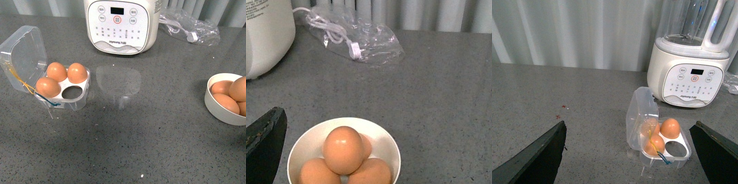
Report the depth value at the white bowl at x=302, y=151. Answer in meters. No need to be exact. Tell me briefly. The camera is 0.30 meters from the white bowl at x=302, y=151.
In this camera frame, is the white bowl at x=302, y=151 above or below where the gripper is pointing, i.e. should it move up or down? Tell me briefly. Go down to aim at the white bowl at x=302, y=151.
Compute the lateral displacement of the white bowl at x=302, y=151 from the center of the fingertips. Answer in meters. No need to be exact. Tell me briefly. From here, 0.08 meters to the left.
